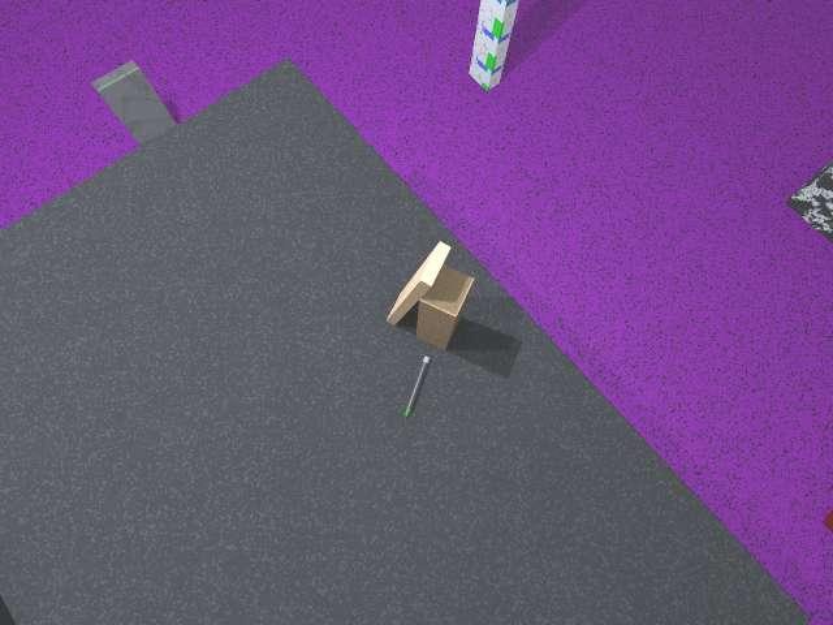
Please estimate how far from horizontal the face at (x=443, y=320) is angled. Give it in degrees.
90 deg
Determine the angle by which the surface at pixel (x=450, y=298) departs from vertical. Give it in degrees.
90 deg
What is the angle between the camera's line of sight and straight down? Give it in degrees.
18 deg
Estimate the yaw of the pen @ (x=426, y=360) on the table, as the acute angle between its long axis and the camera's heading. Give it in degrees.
16 deg
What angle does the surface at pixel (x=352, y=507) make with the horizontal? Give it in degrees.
0 deg
